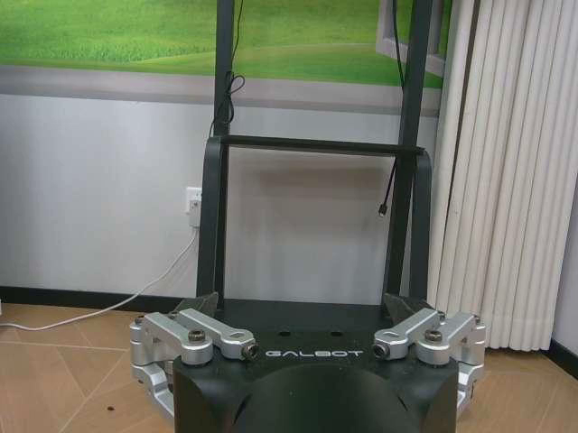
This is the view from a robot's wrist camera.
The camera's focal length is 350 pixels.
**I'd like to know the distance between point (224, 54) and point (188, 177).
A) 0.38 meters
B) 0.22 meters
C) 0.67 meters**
A)

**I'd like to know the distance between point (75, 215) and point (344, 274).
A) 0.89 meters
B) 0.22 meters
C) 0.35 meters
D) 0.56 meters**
A)

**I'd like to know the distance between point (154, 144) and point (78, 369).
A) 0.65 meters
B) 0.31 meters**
A)

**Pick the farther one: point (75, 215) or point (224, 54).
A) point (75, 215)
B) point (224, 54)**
A)

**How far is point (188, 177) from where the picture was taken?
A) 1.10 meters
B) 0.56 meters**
A)

